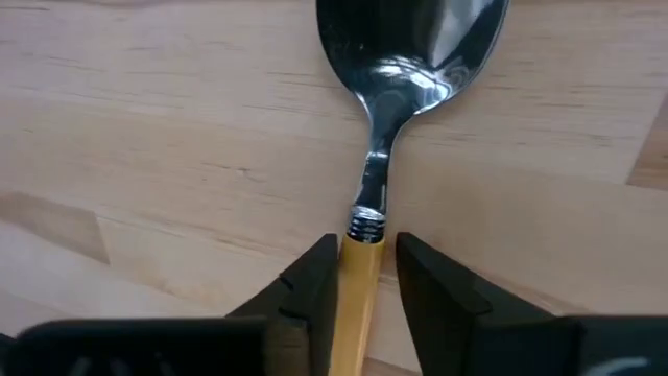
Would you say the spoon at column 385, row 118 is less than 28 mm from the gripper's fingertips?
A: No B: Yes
A

